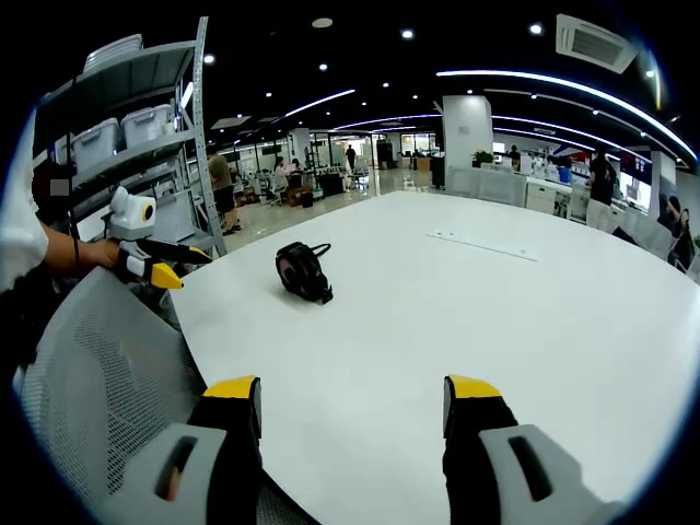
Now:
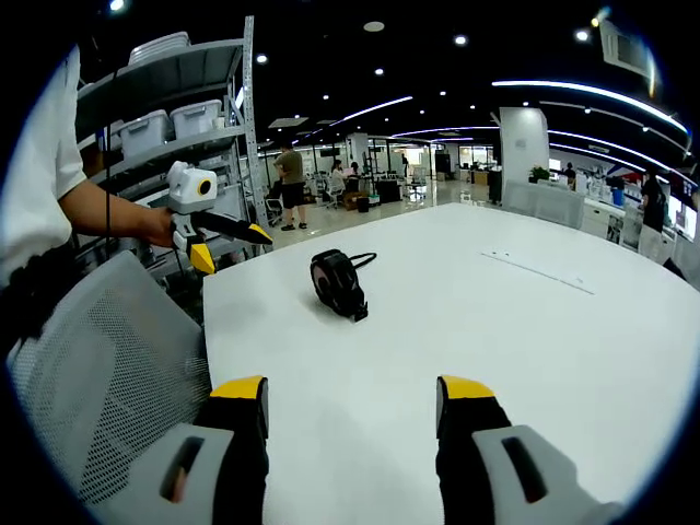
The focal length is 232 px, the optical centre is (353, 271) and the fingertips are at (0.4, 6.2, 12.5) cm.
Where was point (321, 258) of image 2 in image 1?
[285, 251]
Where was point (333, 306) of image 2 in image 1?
[300, 293]
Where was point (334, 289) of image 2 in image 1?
[300, 277]
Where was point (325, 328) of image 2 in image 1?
[295, 314]
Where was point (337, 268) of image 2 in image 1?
[302, 258]
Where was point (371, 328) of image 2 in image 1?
[338, 312]
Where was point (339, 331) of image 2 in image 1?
[309, 316]
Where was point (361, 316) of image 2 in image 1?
[327, 299]
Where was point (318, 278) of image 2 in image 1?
[285, 269]
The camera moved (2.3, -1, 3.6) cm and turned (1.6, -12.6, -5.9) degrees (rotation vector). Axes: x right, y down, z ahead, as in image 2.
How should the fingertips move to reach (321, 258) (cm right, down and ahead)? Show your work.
Same point in image 1: (285, 251)
Lens distortion: too large to triangulate
Depth ≈ 33.5 cm
Right of the camera = (x - centre x) × depth / focal length = (321 - 353) × 33.5 / 232 = -4.6 cm
Down from the camera = (y - centre y) × depth / focal length = (258 - 271) × 33.5 / 232 = -1.9 cm
Offset = (right, down, depth) - fingertips = (-4.6, -1.9, 33.5) - (0.4, 6.2, 12.5) = (-5.0, -8.1, 21.0) cm
Between the fingers? no
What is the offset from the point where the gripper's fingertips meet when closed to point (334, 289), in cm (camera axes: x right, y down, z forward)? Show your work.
Same point in image 1: (300, 277)
Lens distortion: small
Corrected for the turn = (300, 277) rotated by (-1.6, 12.6, 5.9) degrees = (351, 281)
Disparity in x = 351 - 334 = 17 px
Pixels from centre = 351 - 353 = -2 px
Depth = (focal length × move right - pixels from centre × move ahead) / disparity = (232 × 2.3 - (-2) × 3.6) / 17 = (533.6 - (-7.2)) / 17 = 540.8 / 17 = 31.8 cm
Right of the camera = (x - centre x) × depth / focal length = (334 - 353) × 31.8 / 232 = -2.6 cm
Down from the camera = (y - centre y) × depth / focal length = (289 - 271) × 31.8 / 232 = 2.5 cm
Offset = (right, down, depth) - fingertips = (-2.6, 2.5, 31.8) - (0.4, 6.2, 12.5) = (-3.0, -3.7, 19.3) cm
Between the fingers? no
